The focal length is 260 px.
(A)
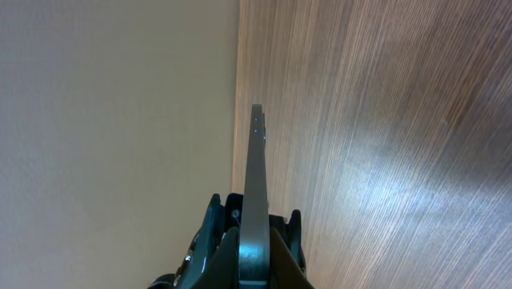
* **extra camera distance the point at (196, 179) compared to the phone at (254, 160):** 51 centimeters
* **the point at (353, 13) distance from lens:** 33 centimeters
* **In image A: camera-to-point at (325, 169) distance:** 43 centimeters
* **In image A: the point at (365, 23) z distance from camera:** 32 centimeters
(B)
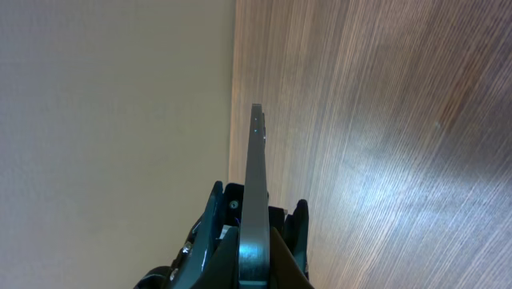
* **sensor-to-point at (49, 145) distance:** 40 centimeters
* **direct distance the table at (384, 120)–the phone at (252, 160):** 28 centimeters
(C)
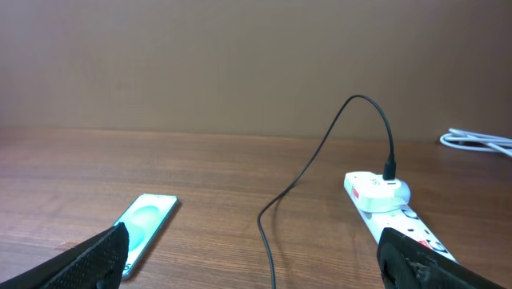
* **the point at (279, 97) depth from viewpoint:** 61 centimeters
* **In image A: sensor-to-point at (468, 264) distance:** 30 centimeters
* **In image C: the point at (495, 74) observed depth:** 52 centimeters
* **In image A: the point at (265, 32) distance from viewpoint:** 45 centimeters
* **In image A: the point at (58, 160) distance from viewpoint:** 41 centimeters
